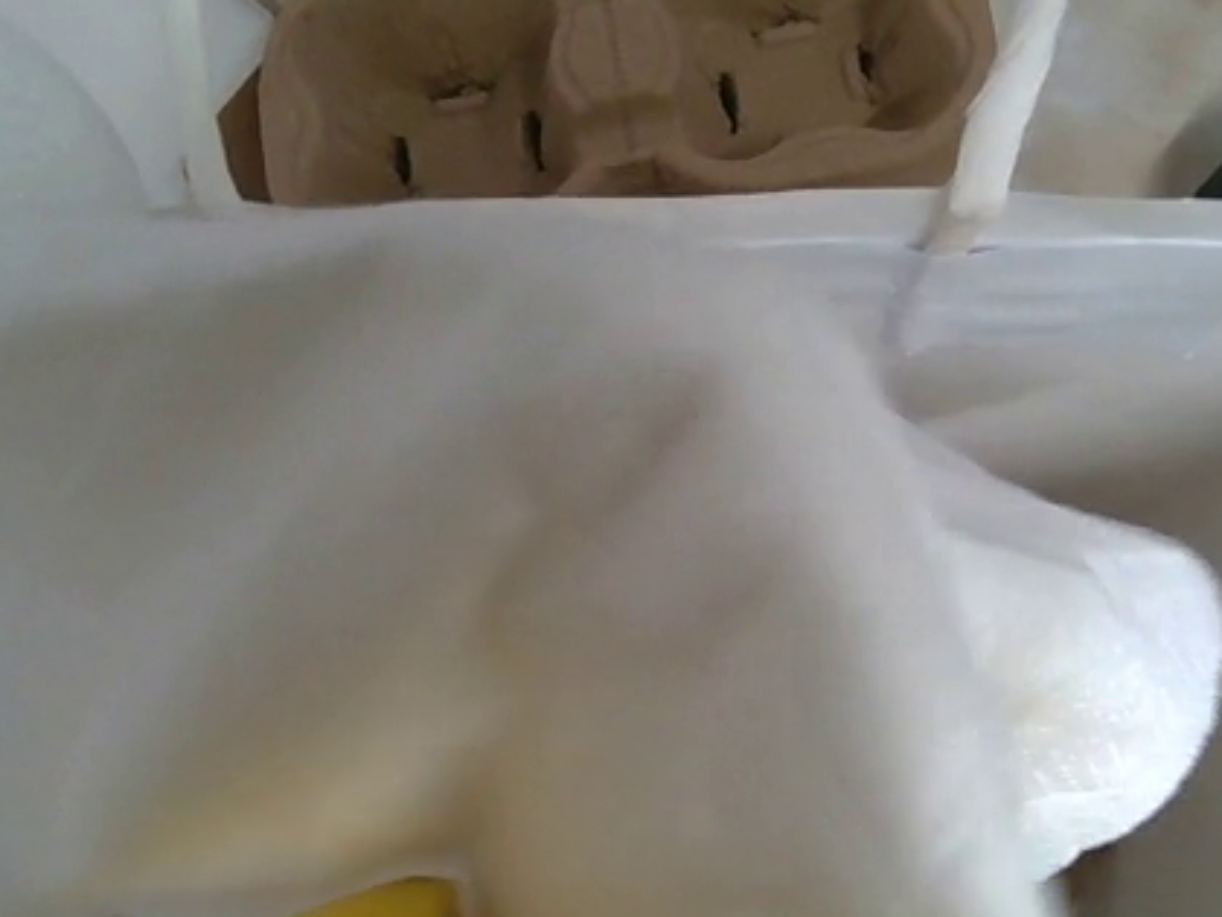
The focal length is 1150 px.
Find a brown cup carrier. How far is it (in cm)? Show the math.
Position in the image: (784, 30)
Endpoints: (268, 44), (986, 11)
Apparent size = sqrt((986 - 268)^2 + (44 - 11)^2) = 719 px
Real size ≈ 21.2 cm
Depth = focal length * real size / apparent size = 1150 * 21.2 / 719 = 33.9 cm
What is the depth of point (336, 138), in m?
0.35
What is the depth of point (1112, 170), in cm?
38.3
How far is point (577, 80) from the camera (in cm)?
33.2
